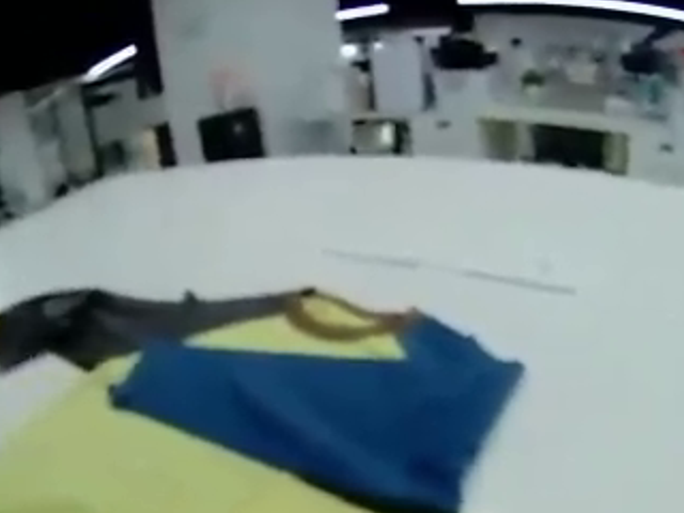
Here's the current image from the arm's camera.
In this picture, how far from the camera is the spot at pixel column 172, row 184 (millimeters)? 1281
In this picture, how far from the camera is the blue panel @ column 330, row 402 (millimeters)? 300
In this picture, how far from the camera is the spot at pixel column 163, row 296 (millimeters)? 520
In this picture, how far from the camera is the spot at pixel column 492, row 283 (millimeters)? 449
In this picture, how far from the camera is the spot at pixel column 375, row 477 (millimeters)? 228
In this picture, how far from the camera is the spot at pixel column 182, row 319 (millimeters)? 450
